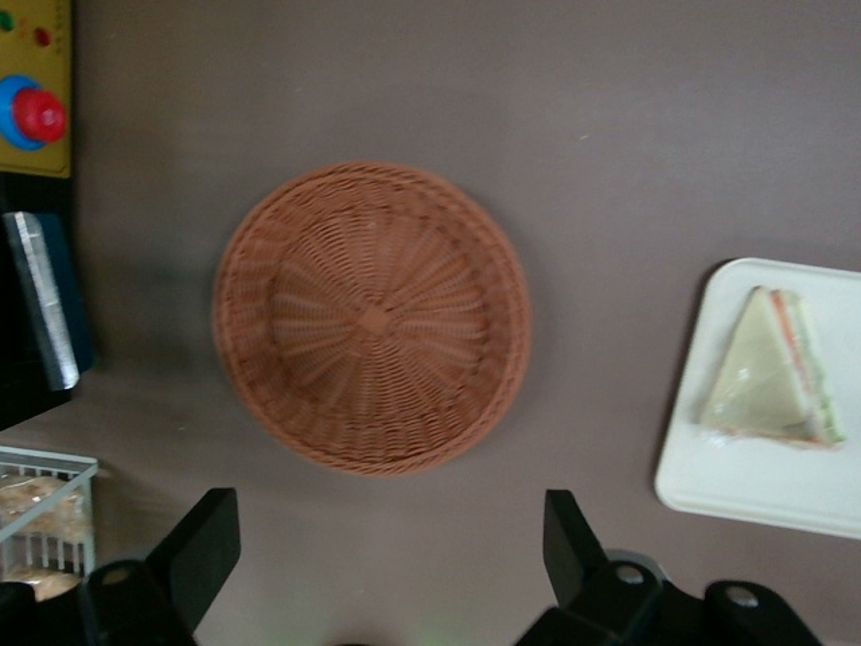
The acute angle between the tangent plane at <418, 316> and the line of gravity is 89°.
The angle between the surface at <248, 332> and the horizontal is 61°.
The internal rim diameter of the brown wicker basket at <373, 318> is 27.5 cm.
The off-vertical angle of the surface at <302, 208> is 36°.
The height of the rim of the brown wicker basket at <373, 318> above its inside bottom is 4.2 cm.
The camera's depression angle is 76°.
